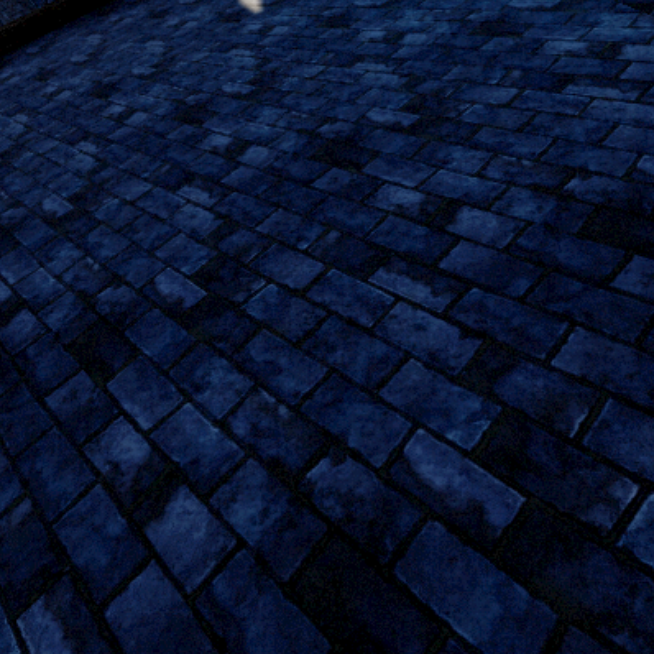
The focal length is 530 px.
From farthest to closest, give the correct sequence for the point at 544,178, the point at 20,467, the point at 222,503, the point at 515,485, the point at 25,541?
the point at 544,178 → the point at 20,467 → the point at 25,541 → the point at 222,503 → the point at 515,485

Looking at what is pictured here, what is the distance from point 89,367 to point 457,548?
1.59 meters

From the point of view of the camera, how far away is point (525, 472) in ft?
4.52

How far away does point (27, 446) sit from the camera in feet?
6.55

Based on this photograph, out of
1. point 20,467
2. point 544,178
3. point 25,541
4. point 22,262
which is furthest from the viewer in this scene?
point 22,262

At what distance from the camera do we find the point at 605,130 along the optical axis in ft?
7.26

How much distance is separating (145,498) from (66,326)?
3.58ft

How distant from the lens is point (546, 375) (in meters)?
1.54

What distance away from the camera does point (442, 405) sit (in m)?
1.58

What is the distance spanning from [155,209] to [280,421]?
67.6 inches

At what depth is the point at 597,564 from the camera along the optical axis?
1.20 meters

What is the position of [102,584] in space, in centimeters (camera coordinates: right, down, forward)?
(-62, 71, 155)

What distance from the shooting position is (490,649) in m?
1.16

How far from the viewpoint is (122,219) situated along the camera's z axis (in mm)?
2945

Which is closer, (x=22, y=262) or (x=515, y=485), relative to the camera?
(x=515, y=485)

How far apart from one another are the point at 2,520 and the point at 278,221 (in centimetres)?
155

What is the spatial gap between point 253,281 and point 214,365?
435 mm

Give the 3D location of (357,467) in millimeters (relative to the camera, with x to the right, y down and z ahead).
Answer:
(91, 399, 1536)

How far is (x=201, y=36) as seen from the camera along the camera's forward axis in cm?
495

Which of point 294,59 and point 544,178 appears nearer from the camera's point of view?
point 544,178

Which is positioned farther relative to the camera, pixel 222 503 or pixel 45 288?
pixel 45 288

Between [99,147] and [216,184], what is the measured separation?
1.42 m

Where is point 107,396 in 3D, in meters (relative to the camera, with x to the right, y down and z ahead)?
(-0.82, 0.25, 2.04)
